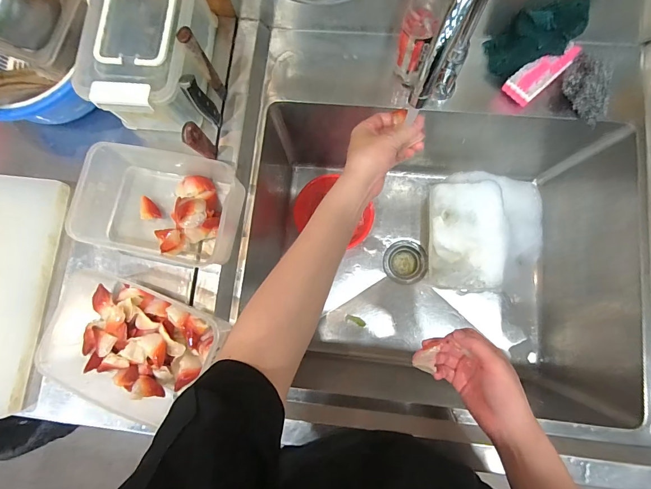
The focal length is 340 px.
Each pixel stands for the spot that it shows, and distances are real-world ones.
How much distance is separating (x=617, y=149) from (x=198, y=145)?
742mm

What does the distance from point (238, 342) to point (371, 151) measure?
258 millimetres

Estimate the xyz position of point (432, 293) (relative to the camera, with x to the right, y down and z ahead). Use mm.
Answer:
(273, 125, 855)

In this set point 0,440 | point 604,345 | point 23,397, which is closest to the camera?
point 23,397

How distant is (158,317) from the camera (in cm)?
53.6

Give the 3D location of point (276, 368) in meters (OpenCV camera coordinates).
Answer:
(-0.047, 0.118, 0.320)

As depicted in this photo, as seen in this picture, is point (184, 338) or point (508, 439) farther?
point (184, 338)

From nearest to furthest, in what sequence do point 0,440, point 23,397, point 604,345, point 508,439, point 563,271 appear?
point 508,439, point 23,397, point 604,345, point 563,271, point 0,440

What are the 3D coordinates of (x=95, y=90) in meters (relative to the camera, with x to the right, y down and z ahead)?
(-0.344, -0.230, 0.503)

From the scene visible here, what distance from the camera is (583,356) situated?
66.9 centimetres

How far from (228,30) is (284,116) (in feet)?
0.61

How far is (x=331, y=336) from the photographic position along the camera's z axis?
84.7 cm

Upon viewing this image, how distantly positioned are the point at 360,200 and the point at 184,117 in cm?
37.4

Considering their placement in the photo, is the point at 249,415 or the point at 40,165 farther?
the point at 40,165

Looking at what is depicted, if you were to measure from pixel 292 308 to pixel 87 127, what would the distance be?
0.60 meters

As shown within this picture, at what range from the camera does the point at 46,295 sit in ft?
1.95

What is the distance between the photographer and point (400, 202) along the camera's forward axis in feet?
2.95

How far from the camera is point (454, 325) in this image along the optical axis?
0.84 metres

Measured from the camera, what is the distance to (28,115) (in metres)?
0.57

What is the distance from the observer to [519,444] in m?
0.36

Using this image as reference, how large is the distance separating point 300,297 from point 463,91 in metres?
0.53

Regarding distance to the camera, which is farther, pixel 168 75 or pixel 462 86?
pixel 462 86

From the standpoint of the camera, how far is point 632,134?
584 millimetres
